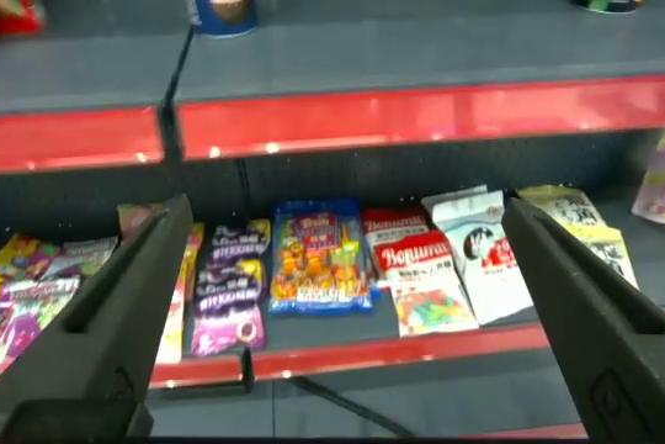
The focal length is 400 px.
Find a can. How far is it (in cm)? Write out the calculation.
Location: (223, 17)
Opposite edges: (190, 18), (256, 18)
Span in the image = 256 - 190 = 66 px
Actual span ≈ 6.3 cm
Depth = focal length · actual span / span in the image = 400 · 6.3 / 66 = 38.2 cm
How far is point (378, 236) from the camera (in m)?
0.72
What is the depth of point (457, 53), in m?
0.35
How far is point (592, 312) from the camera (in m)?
0.09
